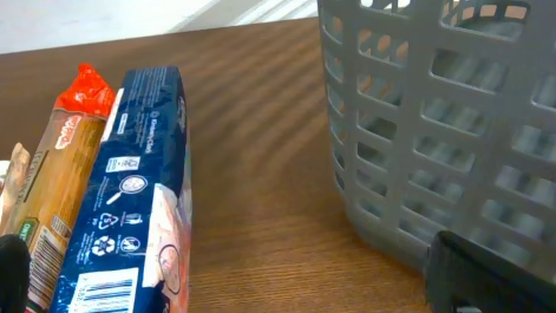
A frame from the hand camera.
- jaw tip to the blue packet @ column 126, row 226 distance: 5.6 inches
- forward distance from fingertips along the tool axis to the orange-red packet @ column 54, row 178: 6.1 inches
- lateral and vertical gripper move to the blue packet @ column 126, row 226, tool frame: 2.5 inches to the left / 3.1 inches down
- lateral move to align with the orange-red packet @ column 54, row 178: 5.2 inches to the left
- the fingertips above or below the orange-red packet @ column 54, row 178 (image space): below
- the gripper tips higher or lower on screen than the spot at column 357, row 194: lower
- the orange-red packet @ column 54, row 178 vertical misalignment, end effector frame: 3.3 inches down
